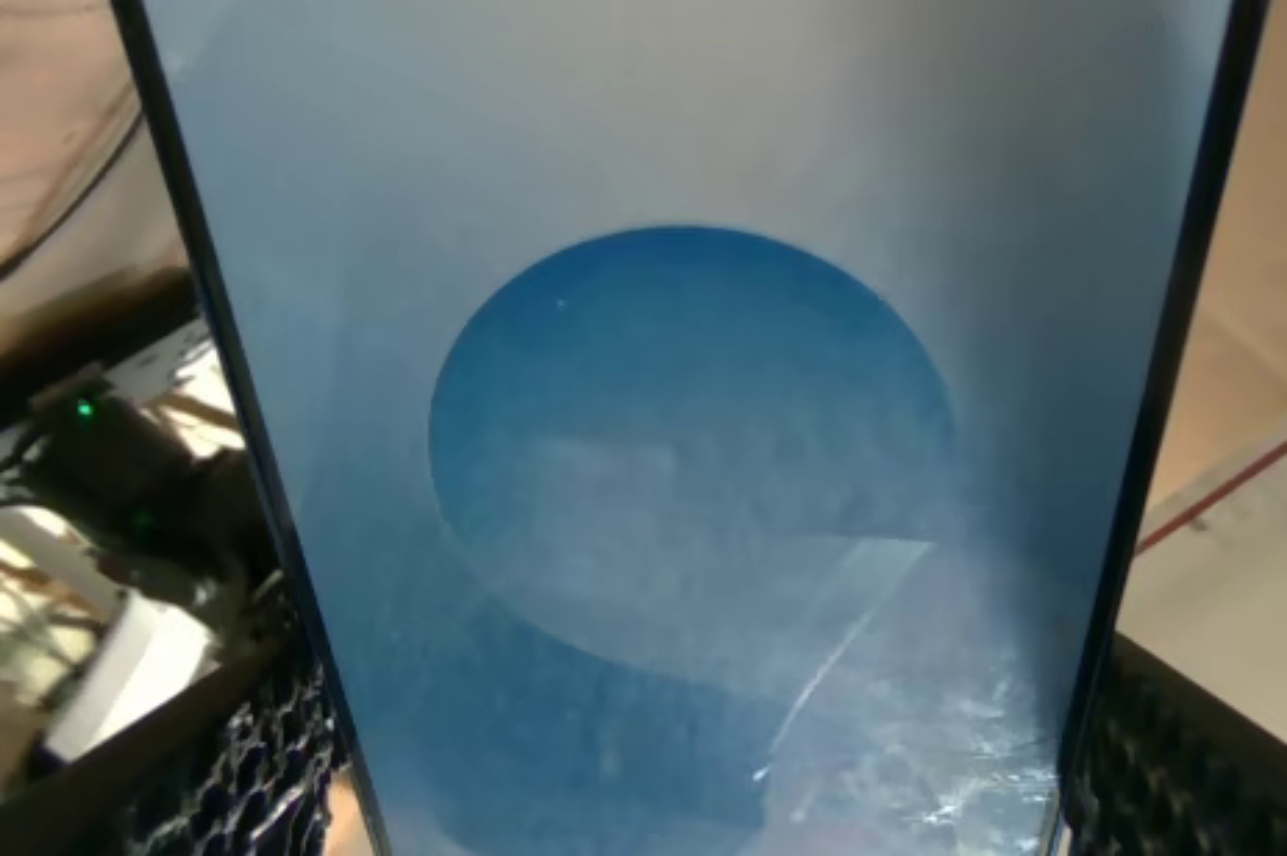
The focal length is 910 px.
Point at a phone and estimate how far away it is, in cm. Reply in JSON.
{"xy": [696, 157], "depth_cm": 6.6}
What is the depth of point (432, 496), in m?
0.08
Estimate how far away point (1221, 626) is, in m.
3.01
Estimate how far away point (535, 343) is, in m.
0.07
